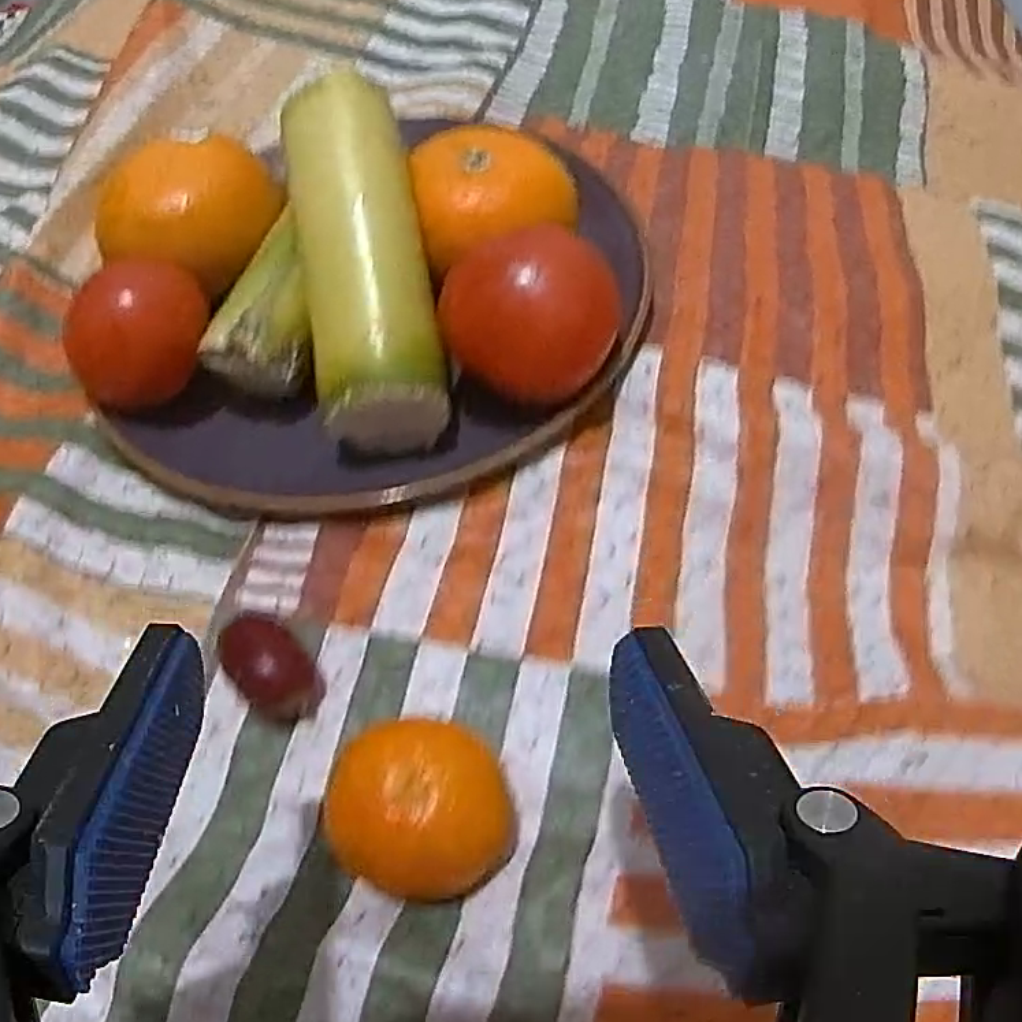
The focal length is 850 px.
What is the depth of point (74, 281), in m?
0.31
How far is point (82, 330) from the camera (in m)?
0.24
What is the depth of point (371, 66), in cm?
40.1
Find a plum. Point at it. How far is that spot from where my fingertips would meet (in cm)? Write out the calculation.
Where the fingertips would meet: pixel (406, 674), depth: about 12.9 cm
Plum: pixel (270, 657), depth: about 18.1 cm
Ahead = object depth - fingertip depth = 18.1 - 12.9 = 5.2 cm
Right of the fingertips: about -3.0 cm
Down from the fingertips: about 1.1 cm
Distance = sqrt(ahead^2 + right^2 + down^2) = sqrt(5.2^2 + (-3.0)^2 + 1.1^2) = 6.1 cm
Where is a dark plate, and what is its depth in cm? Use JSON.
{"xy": [263, 465], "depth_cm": 23.7}
